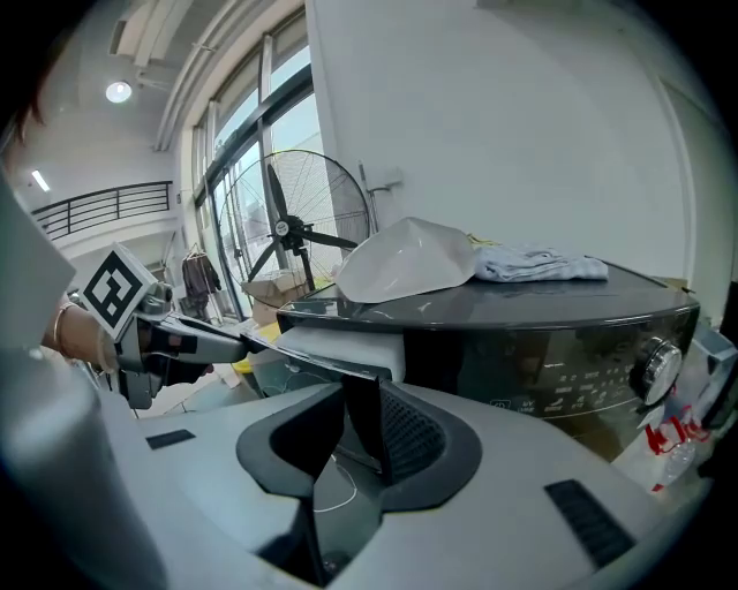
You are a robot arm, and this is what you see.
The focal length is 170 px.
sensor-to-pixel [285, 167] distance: 0.673 m
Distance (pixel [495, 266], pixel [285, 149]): 1.916 m
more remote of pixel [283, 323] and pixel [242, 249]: pixel [242, 249]
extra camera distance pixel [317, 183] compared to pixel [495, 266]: 0.592 m
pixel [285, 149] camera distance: 1.231 m
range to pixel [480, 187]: 0.588 m
